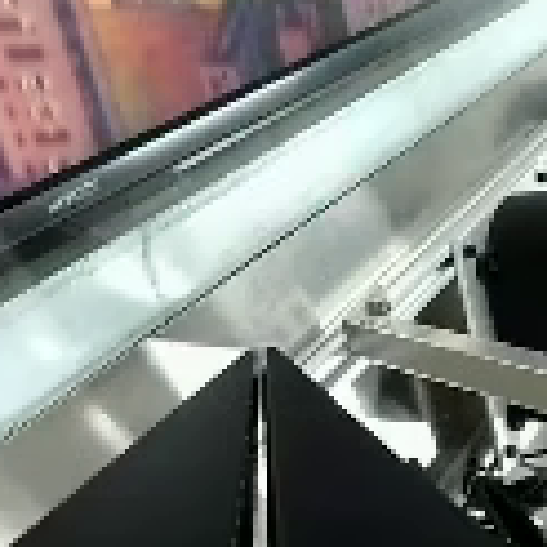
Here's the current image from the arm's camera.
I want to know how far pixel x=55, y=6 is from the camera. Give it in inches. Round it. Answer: That's 15 inches.
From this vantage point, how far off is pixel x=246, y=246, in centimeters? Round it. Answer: 46 centimeters, roughly.
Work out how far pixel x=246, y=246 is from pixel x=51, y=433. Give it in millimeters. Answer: About 133 millimeters apart.
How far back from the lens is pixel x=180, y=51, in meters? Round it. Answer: About 0.43 meters.
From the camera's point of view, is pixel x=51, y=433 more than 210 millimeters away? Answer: yes
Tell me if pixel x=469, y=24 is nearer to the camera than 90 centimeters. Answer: yes
